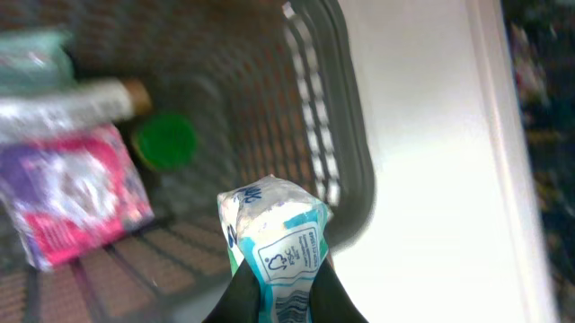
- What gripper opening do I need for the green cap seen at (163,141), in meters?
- 0.075 m.
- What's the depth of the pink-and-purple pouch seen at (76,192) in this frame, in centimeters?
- 31.2 cm.
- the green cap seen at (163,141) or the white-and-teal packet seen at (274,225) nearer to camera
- The white-and-teal packet.
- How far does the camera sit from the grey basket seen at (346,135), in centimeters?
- 35.4 cm.
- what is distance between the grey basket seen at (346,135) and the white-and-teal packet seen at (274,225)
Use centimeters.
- 29.4 cm.
